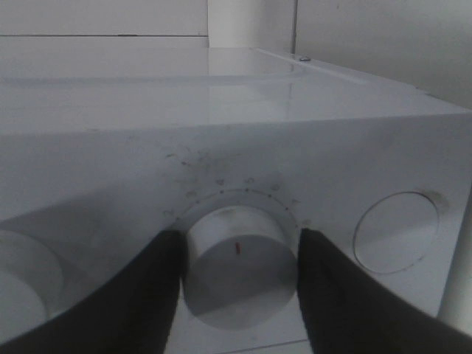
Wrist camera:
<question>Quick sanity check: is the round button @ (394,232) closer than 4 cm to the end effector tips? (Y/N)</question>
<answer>N</answer>
